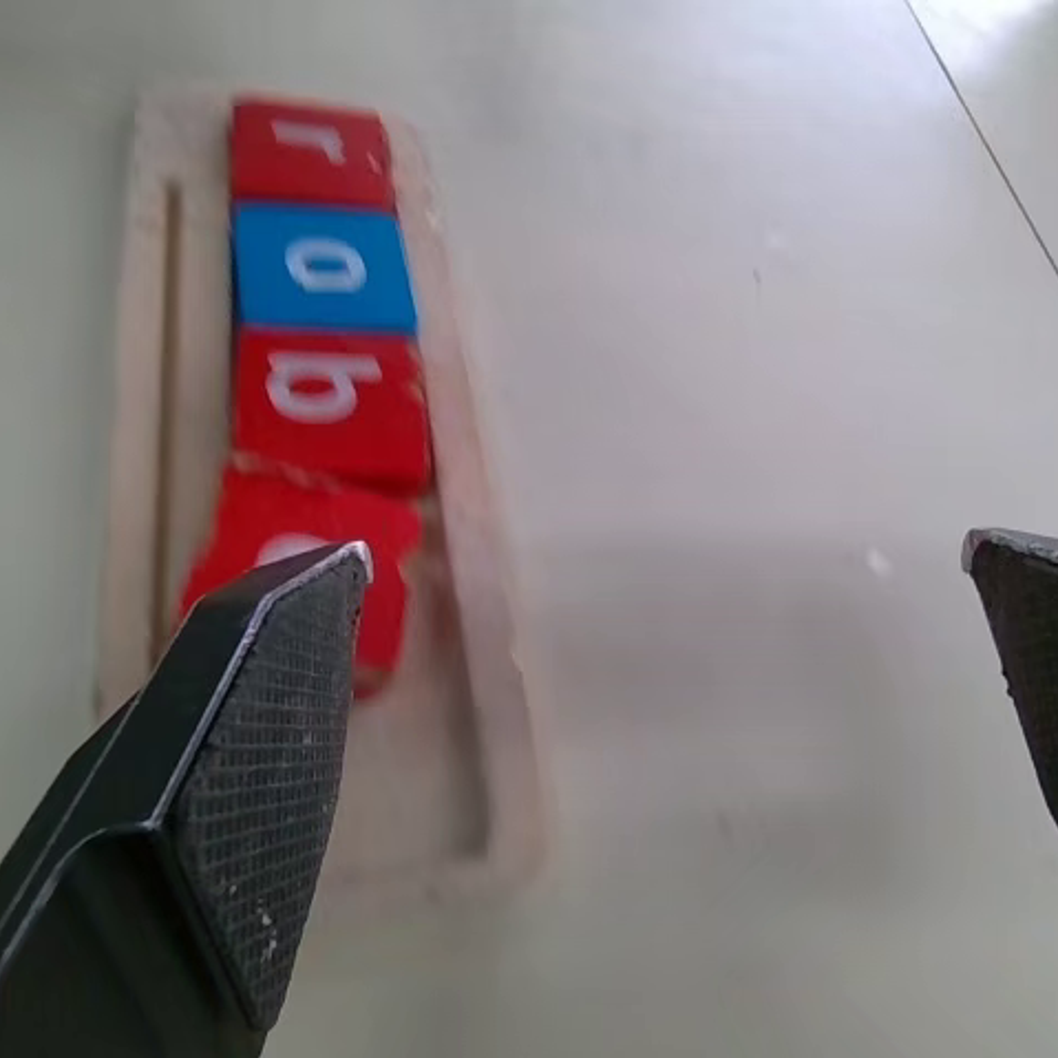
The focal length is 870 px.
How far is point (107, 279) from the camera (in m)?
0.16
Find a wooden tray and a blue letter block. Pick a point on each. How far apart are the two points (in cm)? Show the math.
Wooden tray: at (438, 805), depth ≈ 12.6 cm
Blue letter block: at (316, 266), depth ≈ 16.3 cm
Difference across the image ≈ 9.4 cm
Depth difference = 16.3 − 12.6 = 3.7 cm
Distance = √(difference across the image² + depth difference²) = √(9.4² + 3.7²) = 10.1 cm
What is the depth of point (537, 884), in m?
0.12
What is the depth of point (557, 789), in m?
0.13
